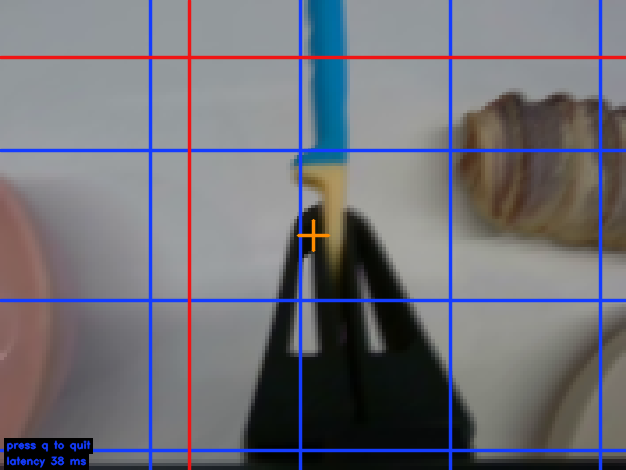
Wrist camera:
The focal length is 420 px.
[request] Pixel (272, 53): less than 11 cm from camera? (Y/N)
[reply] N
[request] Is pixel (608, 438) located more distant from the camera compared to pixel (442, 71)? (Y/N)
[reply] N
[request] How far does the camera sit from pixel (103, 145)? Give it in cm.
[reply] 21.5
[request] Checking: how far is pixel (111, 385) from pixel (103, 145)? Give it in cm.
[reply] 12.0
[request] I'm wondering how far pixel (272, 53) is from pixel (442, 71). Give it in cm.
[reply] 9.7
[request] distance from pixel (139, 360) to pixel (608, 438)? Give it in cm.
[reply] 23.0
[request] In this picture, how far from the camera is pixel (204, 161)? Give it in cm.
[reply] 21.9
